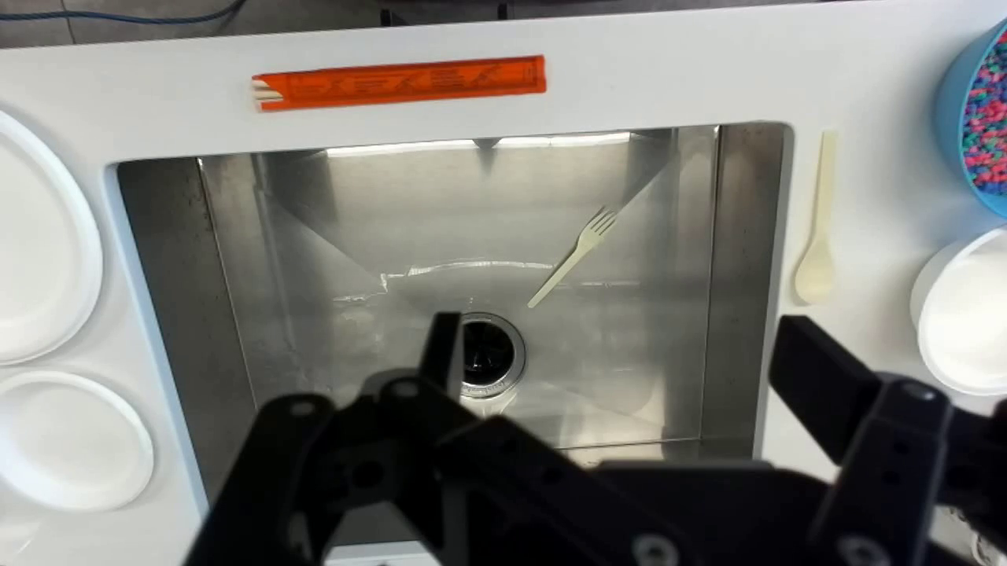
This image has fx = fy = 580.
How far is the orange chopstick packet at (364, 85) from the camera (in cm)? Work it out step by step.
Real size ≈ 22.3 cm
Endpoints: (254, 93), (545, 74)
Apparent size = √((545 − 254)² + (93 − 74)²) = 292 px
Distance = focal length × real size / apparent size = 580 × 22.3 / 292 = 44.3 cm
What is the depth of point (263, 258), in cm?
66.0
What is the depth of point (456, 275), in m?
0.675
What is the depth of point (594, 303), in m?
0.694
